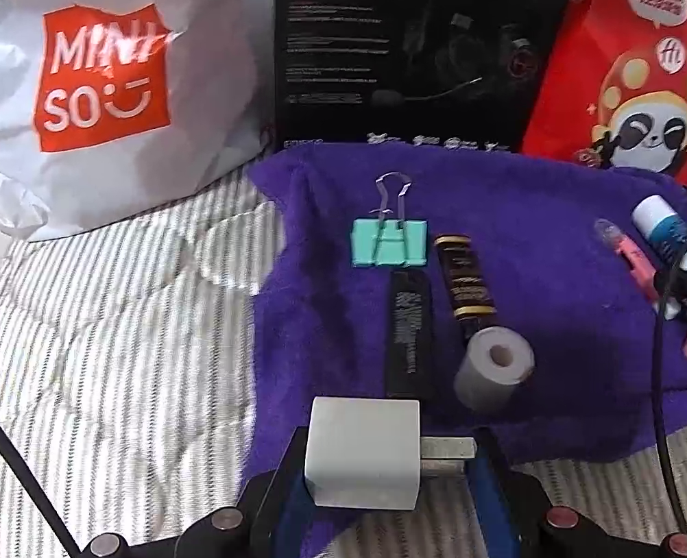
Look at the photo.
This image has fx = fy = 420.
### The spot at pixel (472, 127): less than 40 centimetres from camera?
yes

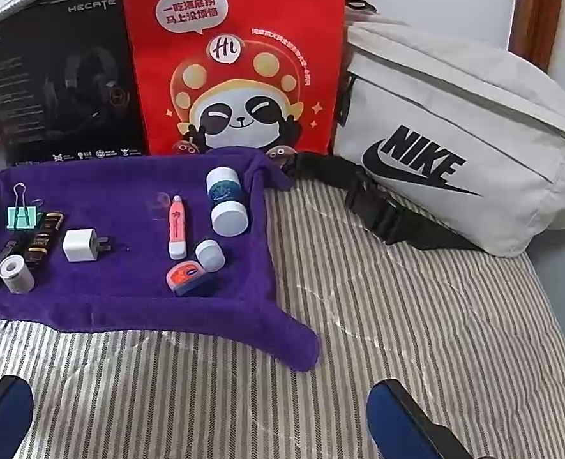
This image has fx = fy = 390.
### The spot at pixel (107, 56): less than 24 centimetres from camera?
no

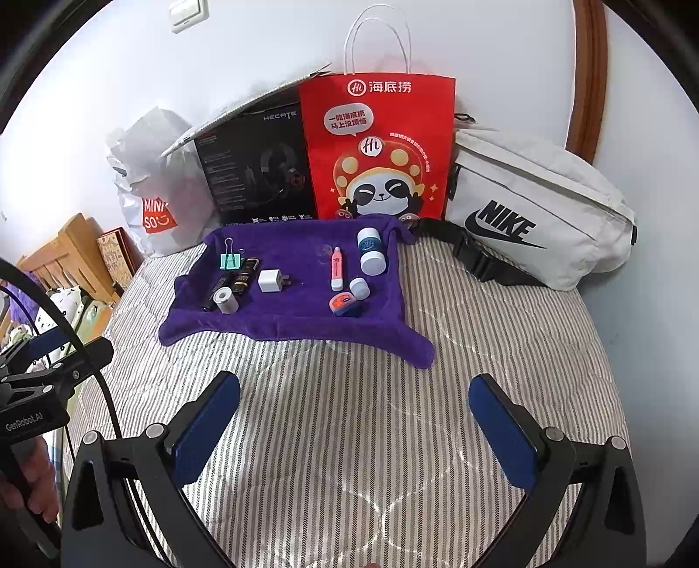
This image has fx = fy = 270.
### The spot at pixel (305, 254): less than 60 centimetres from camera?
yes

